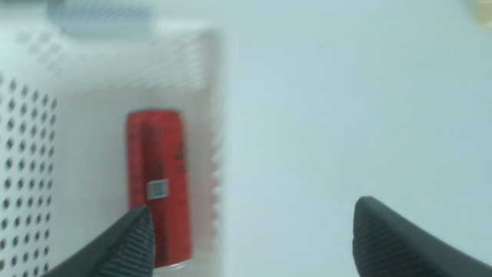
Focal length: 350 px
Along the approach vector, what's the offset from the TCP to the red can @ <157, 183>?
0.151 metres more.
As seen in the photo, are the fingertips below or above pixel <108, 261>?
In the photo, the fingertips are above pixel <108, 261>.
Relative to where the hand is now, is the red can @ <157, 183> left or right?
My answer: left.
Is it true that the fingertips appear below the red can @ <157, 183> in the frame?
Yes.
